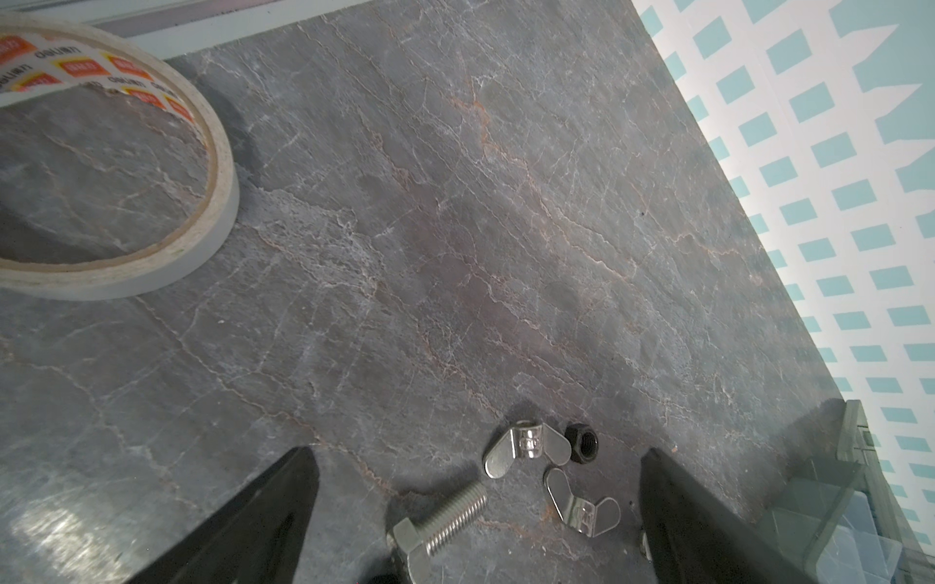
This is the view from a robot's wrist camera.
**Question:** By how much should the gripper move forward to bring its tips level with the silver hex-head bolt at x=439, y=521, in centimetres? No need to be exact. Write numbers in words.
**Answer:** Three centimetres

**Question:** The silver hex-head bolt at x=439, y=521 sits on which side of the fingers, left or right?
**Answer:** Left

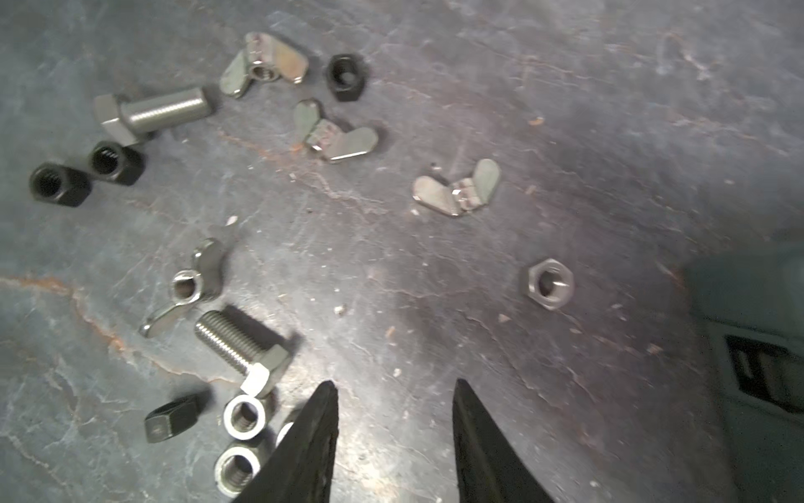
**Question:** By how much should the gripper move forward to bring its tips level with the lone hex nut at x=551, y=282, in centimetres? No need to be exact. Write numbers in words.
**Answer:** Seven centimetres

**Question:** The lone hex nut at x=551, y=282 sits on which side of the fingers, left or right?
**Answer:** Right

